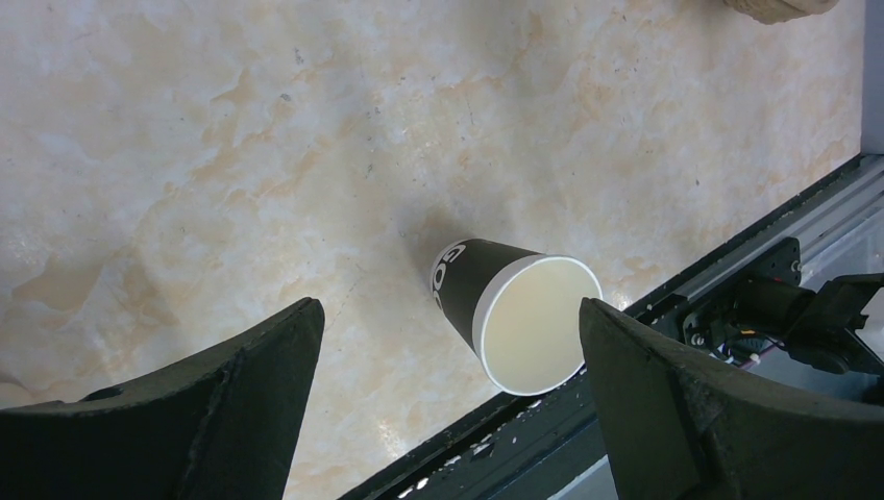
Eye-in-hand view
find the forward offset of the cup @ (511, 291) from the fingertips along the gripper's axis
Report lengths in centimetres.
6.3 centimetres
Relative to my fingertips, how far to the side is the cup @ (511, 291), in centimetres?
3.4 centimetres right
